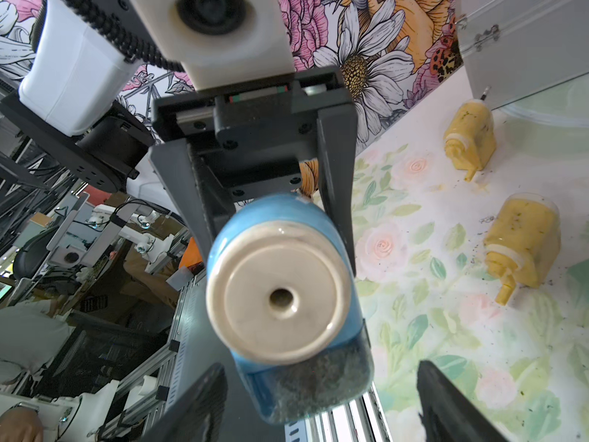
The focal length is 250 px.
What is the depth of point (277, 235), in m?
0.086
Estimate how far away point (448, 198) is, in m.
0.411
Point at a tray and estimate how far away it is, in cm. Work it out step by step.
Position in the image: (318, 378)
Endpoints: (249, 393), (373, 362)
Size in the image = √((373 − 249)² + (393 − 362)²) = 128 px
Actual size ≈ 5.5 cm
Distance from the camera = focal length × actual size / size in the image = 250 × 5.5 / 128 = 10.7 cm
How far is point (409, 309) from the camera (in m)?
0.358
